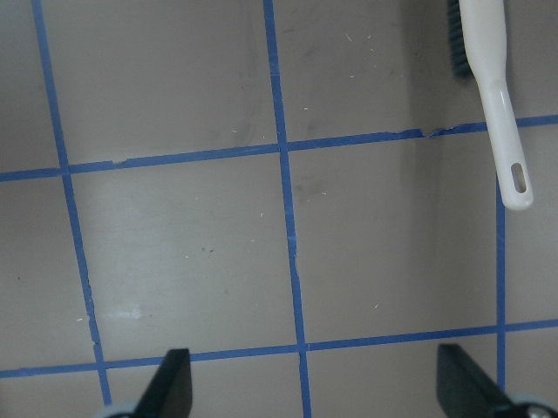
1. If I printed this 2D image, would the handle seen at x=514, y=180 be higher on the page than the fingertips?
yes
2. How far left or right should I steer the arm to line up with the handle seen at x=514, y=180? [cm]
right 20.1 centimetres
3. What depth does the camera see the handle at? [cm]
37.0 centimetres
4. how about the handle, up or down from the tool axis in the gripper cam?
up
